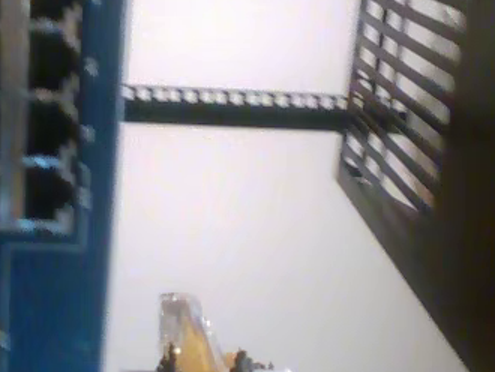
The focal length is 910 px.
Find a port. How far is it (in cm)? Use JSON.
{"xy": [54, 60], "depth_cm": 18.1}
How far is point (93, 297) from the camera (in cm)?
19.9
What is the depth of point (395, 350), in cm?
429.9
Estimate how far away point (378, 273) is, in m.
4.105
